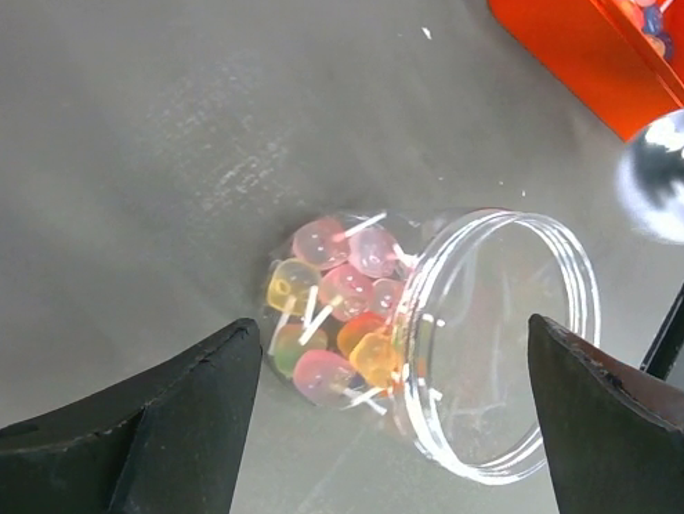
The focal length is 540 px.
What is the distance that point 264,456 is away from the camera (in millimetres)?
225

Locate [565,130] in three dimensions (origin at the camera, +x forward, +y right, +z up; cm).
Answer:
(32.5, 13.9, 7.9)

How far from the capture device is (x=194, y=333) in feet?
0.676

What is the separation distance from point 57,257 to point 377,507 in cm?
18.2

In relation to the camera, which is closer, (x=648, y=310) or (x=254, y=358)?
(x=254, y=358)

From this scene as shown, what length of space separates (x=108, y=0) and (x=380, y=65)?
0.112 metres

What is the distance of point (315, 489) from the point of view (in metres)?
0.240

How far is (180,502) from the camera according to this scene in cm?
9.7

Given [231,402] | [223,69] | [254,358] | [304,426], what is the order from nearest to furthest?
1. [231,402]
2. [254,358]
3. [223,69]
4. [304,426]

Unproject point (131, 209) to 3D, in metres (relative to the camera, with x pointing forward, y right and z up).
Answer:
(0.191, -0.072, 0.016)

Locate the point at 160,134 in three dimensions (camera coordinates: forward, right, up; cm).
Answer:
(19.5, -6.3, 4.3)

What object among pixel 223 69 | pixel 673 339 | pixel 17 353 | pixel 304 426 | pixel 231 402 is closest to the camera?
pixel 231 402

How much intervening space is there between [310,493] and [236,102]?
168mm

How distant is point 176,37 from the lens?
196mm

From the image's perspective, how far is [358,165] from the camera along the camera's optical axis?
0.242 m

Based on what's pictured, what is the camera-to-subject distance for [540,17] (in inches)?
10.62

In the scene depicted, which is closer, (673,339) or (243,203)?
(243,203)

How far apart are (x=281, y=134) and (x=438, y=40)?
4.00 inches

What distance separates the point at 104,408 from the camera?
89 millimetres

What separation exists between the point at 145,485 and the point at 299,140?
0.536 feet

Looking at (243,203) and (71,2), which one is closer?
(71,2)

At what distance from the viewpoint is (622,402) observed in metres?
0.083

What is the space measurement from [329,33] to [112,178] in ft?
0.352
